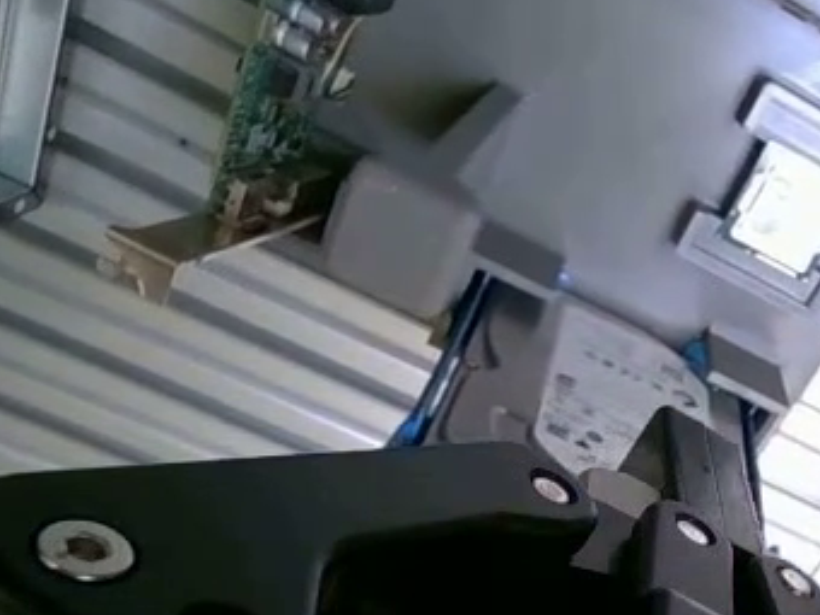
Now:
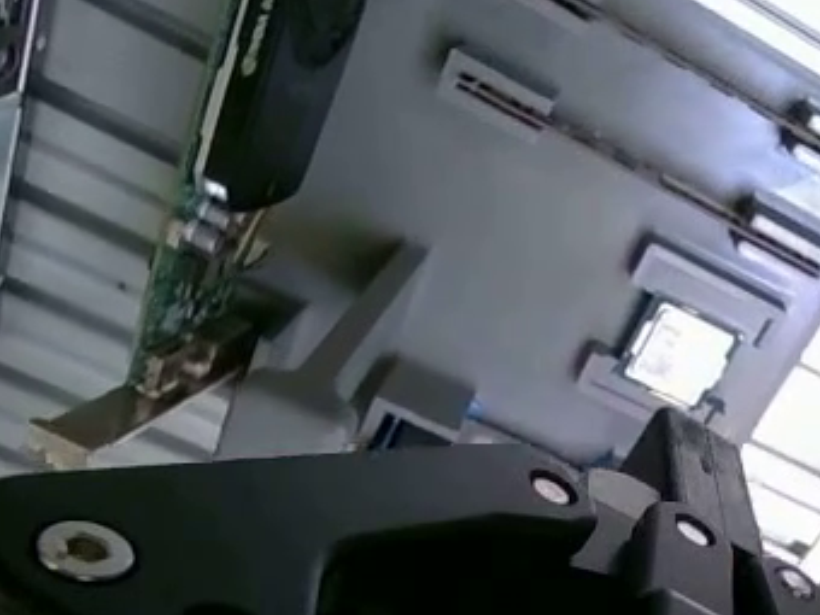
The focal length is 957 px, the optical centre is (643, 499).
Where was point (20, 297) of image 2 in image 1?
[73, 155]
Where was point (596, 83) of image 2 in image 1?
out of view
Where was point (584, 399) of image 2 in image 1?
[683, 266]
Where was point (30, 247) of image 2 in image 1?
[86, 96]
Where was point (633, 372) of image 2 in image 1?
[738, 233]
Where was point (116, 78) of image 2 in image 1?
out of view
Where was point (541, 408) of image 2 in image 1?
[635, 279]
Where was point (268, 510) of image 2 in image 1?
on the gripper
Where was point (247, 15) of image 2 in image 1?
out of view
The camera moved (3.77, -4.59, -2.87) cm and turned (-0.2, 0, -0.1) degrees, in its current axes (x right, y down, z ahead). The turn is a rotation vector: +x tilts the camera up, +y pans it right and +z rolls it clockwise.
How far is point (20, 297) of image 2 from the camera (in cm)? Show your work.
Same point in image 1: (73, 155)
Lens distortion: too large to triangulate
Depth ≈ 36.7 cm
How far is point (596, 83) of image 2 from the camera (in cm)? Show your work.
Same point in image 1: out of view, so can't triangulate
Depth ≈ 31.7 cm
